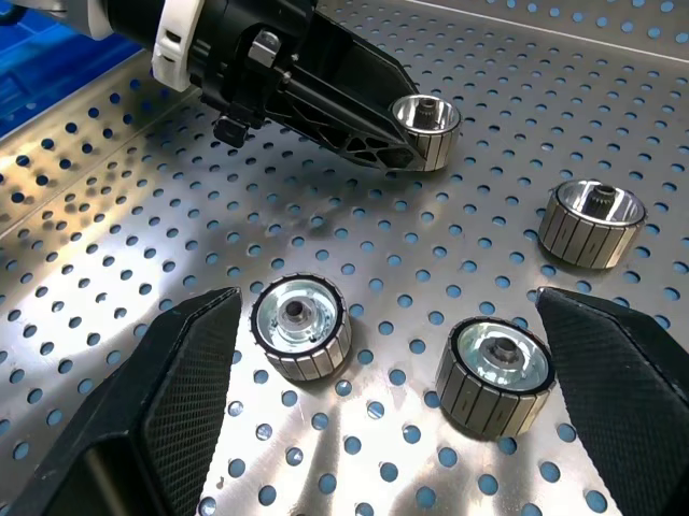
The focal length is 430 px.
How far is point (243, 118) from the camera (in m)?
0.173
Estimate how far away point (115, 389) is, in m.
0.062
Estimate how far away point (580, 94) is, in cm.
24.3
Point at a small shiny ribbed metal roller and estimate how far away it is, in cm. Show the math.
Location: (496, 373)
Opposite edges: (467, 428), (518, 327)
Apparent size = √((518 - 467)² + (428 - 327)²) = 113 px
True size ≈ 3.9 cm
Distance = focal length · true size / apparent size = 430 · 3.9 / 113 = 14.8 cm
